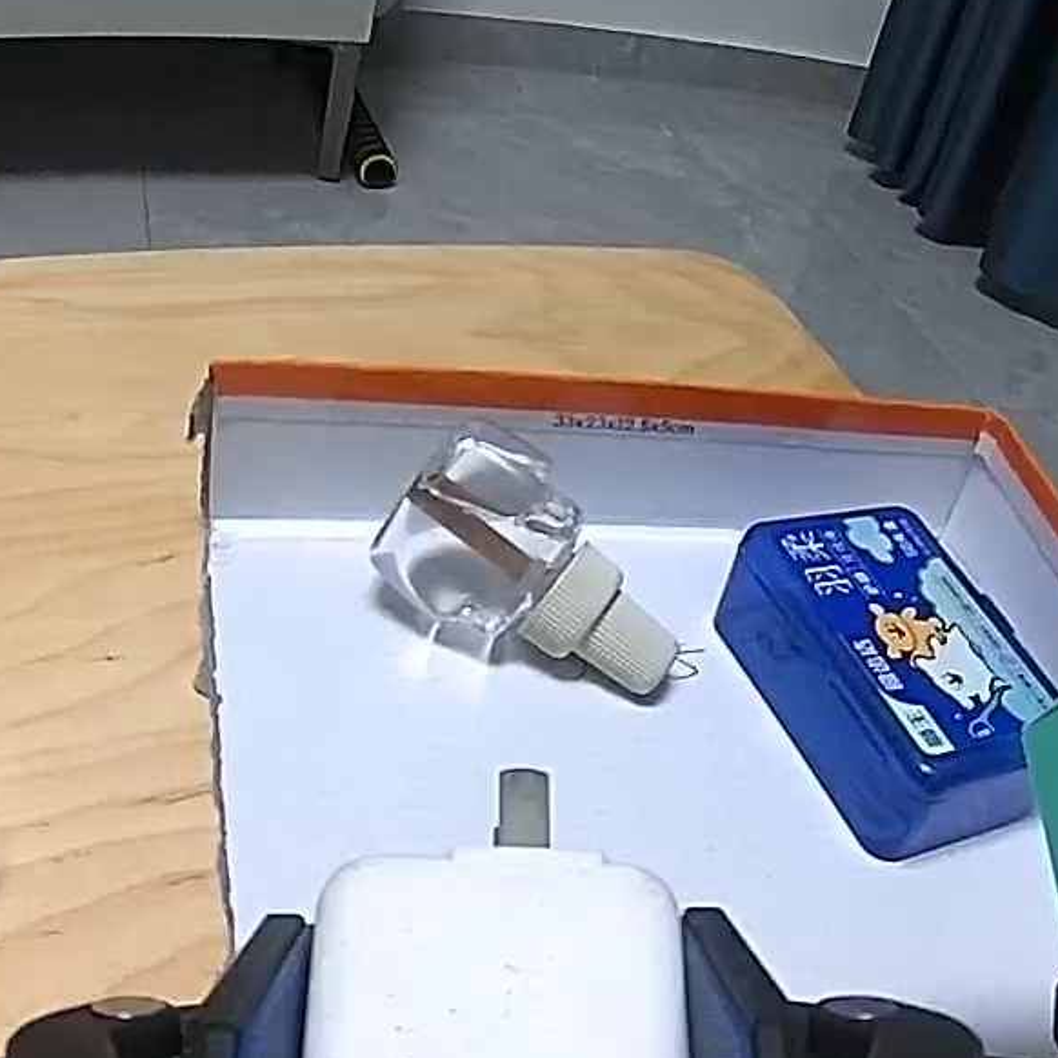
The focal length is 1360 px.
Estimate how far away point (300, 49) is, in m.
1.574
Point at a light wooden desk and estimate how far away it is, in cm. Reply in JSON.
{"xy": [28, 415], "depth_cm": 38.3}
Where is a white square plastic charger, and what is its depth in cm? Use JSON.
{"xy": [493, 1055], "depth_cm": 12.6}
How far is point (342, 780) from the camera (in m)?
0.305
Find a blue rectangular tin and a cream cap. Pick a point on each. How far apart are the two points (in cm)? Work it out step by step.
Blue rectangular tin: at (875, 678), depth ≈ 31.1 cm
Cream cap: at (604, 622), depth ≈ 32.8 cm
Gap in the image plane ≈ 6.4 cm
Depth gap = 32.8 − 31.1 = 1.7 cm
Total distance = √(gap in the image plane² + depth gap²) = √(6.4² + 1.7²) = 6.6 cm
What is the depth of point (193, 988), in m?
0.262
